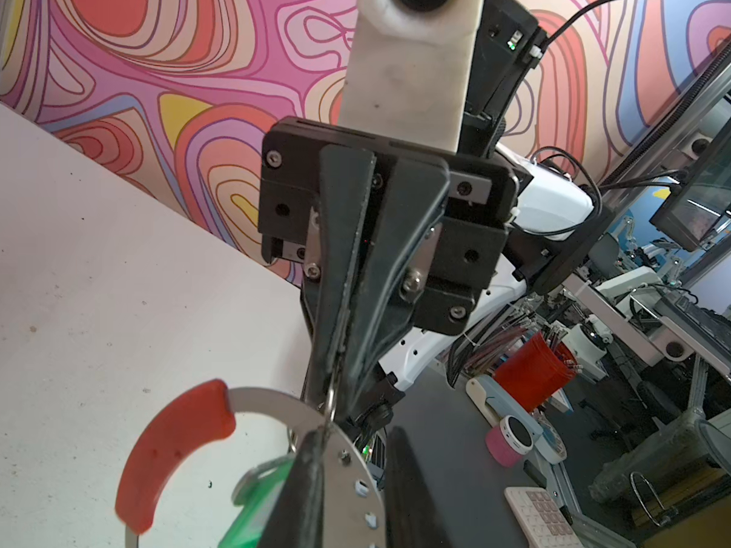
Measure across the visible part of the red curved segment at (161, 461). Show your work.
True size ≈ 4.8 cm
Edge pixels: (117, 512), (227, 387)
Size in the image = √((227 - 117)² + (512 - 387)²) = 167 px
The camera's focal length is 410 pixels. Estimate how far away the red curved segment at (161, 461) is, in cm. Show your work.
Depth = focal length · true size / size in the image = 410 · 4.8 / 167 = 11.8 cm
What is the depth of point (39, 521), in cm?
34.1
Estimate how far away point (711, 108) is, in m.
0.62
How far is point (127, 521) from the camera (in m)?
0.12
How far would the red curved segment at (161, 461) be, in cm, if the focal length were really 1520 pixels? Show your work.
Depth = focal length · true size / size in the image = 1520 · 4.8 / 167 = 43.7 cm
